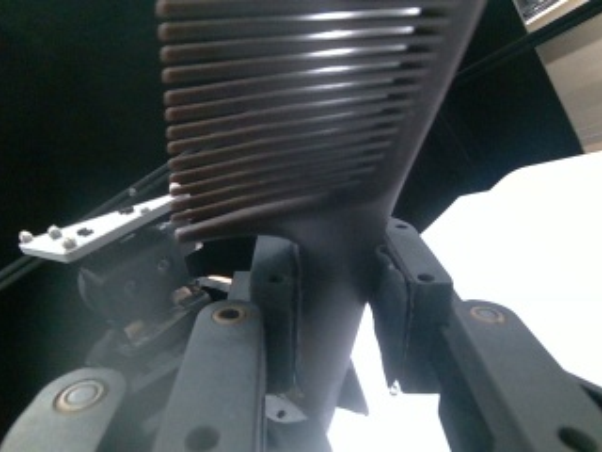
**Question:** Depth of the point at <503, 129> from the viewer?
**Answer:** About 128.5 centimeters

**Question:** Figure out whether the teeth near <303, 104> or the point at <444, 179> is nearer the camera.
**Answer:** The teeth near <303, 104>

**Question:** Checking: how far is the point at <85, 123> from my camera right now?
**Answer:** About 105.1 centimeters

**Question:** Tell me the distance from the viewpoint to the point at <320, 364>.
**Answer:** About 9.7 centimeters

